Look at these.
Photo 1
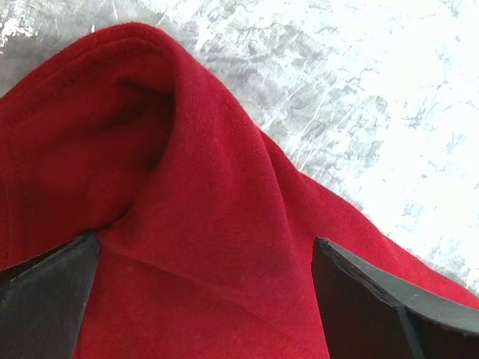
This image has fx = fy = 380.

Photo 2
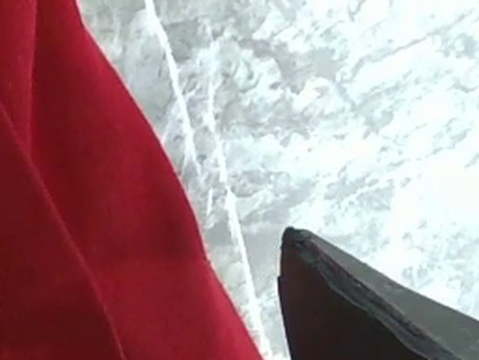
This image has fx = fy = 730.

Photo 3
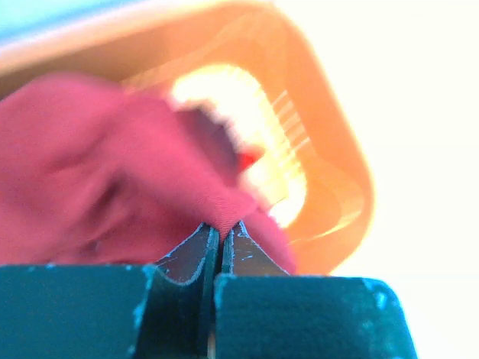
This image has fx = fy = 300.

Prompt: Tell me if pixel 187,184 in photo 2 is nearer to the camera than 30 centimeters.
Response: Yes.

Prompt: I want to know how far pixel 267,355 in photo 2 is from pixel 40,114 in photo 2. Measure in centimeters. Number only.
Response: 11

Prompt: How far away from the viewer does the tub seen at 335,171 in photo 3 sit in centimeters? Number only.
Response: 36

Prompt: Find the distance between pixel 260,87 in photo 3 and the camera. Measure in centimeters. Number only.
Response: 39

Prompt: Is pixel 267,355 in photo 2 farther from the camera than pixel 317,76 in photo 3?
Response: No.

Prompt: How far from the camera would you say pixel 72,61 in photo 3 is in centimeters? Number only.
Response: 24

